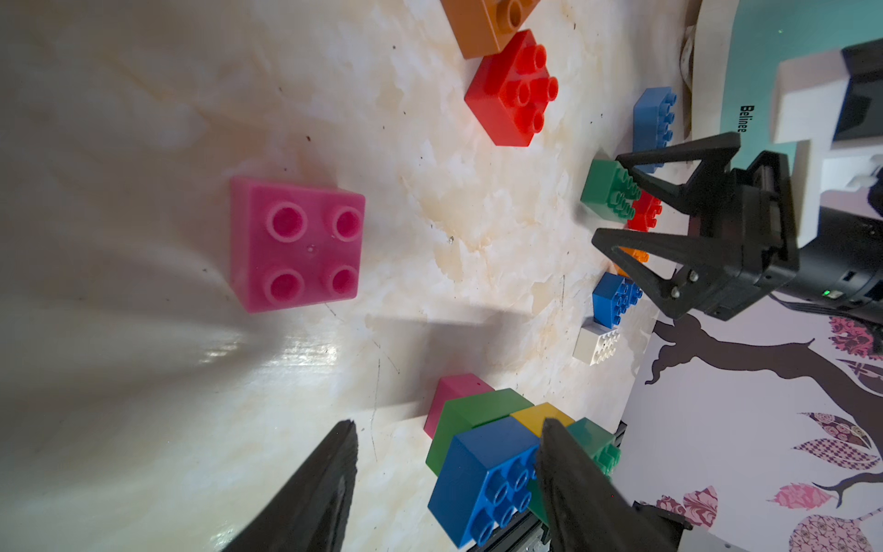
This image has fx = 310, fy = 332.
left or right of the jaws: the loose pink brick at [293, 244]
left

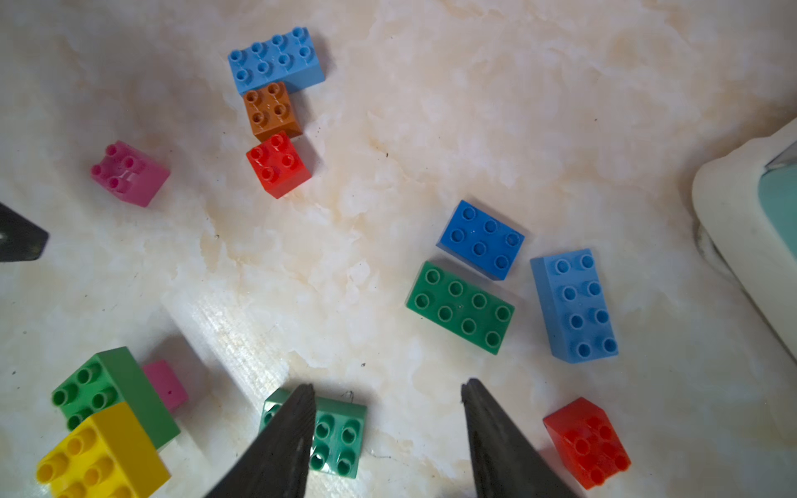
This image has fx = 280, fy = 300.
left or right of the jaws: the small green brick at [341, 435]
left

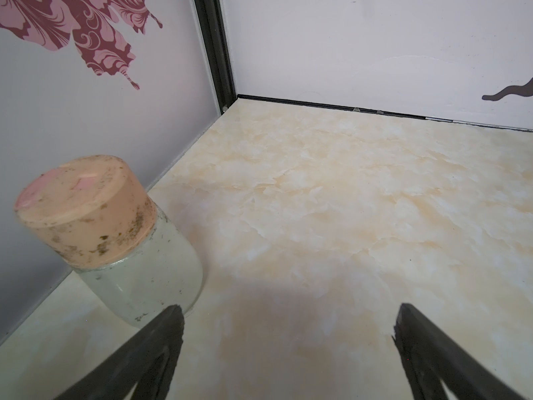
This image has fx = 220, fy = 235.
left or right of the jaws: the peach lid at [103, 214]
left

